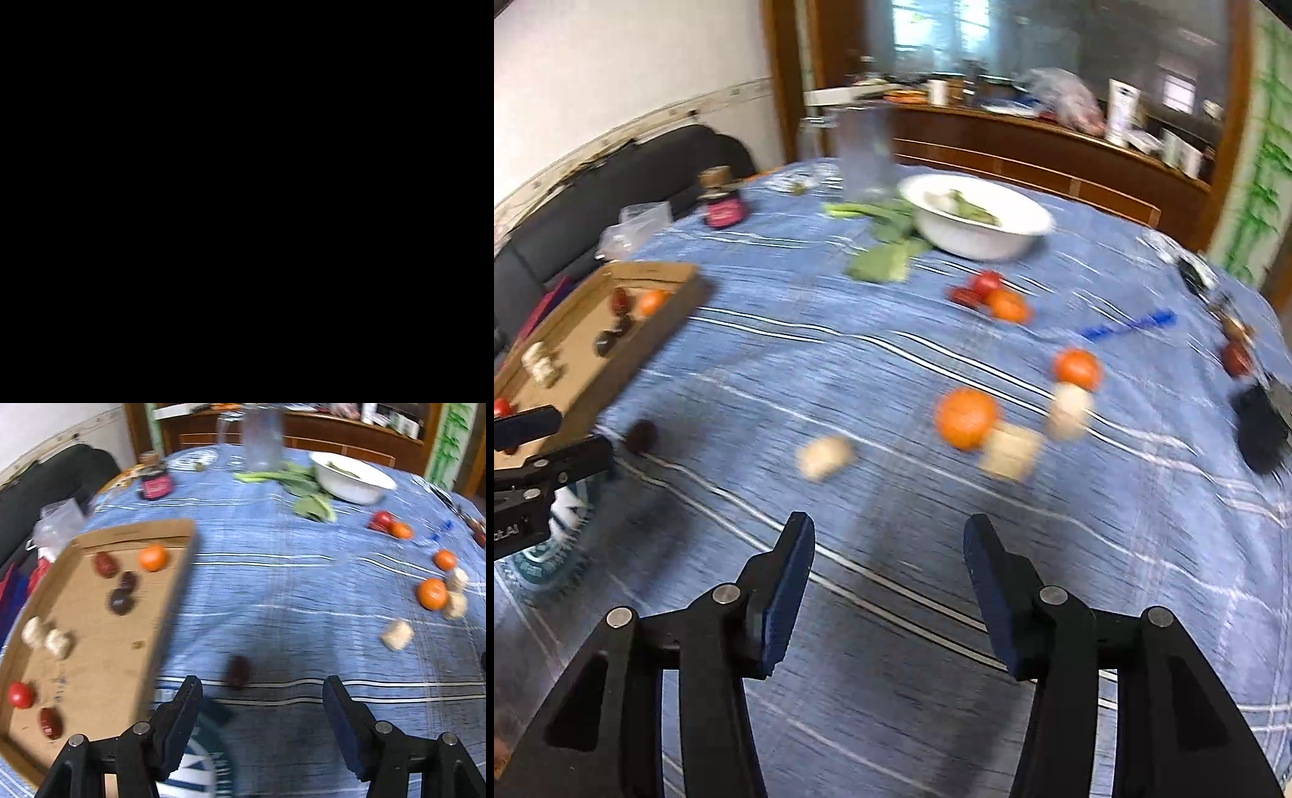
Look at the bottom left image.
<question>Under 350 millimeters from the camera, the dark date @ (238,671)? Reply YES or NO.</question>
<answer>YES</answer>
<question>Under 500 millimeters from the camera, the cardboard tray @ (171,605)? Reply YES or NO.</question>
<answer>YES</answer>
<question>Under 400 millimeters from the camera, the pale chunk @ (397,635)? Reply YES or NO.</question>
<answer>YES</answer>
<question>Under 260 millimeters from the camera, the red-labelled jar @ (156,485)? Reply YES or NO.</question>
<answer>NO</answer>
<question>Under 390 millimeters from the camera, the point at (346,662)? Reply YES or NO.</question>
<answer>YES</answer>
